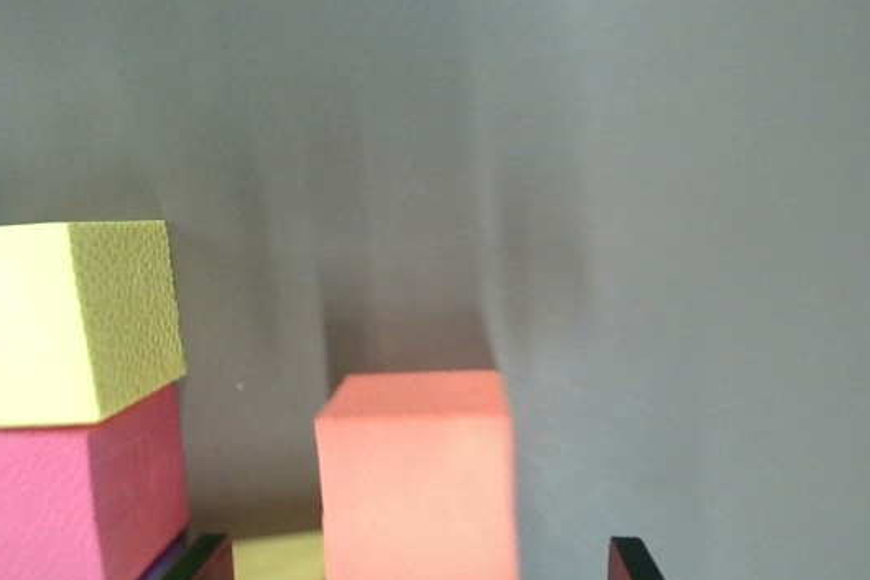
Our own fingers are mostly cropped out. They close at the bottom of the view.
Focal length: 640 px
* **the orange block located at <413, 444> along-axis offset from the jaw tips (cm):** 2.2
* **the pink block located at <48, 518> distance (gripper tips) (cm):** 12.2
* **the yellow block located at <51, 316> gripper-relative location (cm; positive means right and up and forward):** (-11.0, 6.5, 2.7)
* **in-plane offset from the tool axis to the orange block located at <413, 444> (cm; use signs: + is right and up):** (-0.3, 2.8)
